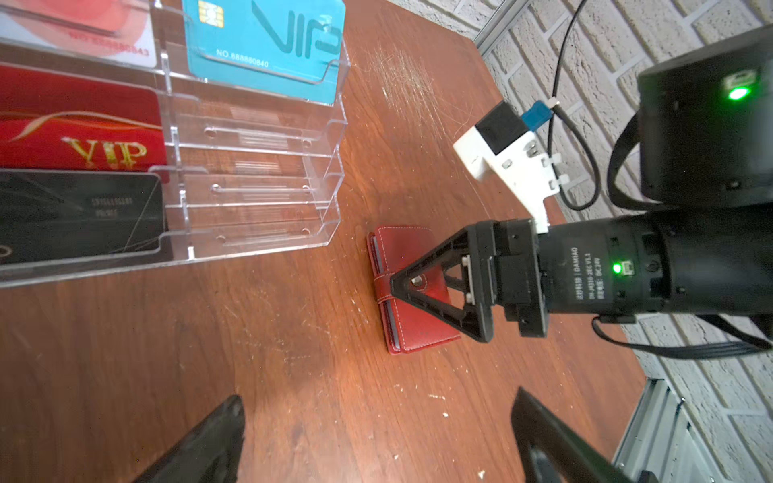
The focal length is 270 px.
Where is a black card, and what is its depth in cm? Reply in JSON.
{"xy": [79, 217], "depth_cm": 13.2}
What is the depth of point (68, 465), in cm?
12.3
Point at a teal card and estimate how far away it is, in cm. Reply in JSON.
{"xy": [268, 37], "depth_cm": 15.8}
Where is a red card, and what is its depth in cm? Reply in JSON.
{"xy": [83, 125], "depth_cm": 12.5}
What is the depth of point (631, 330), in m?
0.51
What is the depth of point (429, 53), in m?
0.47
